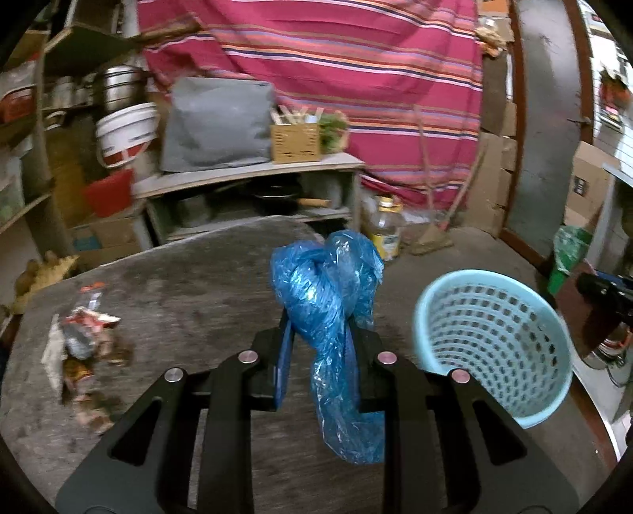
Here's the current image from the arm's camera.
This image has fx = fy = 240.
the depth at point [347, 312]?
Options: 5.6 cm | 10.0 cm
10.0 cm

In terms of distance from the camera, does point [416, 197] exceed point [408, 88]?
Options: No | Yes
Yes

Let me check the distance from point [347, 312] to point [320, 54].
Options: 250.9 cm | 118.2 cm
118.2 cm

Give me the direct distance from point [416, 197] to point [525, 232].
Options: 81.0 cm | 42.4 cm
81.0 cm

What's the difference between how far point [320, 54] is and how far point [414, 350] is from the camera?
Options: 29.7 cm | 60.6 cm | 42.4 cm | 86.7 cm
60.6 cm

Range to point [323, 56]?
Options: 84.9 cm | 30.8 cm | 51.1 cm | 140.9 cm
84.9 cm

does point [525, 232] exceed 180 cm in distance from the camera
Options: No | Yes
No

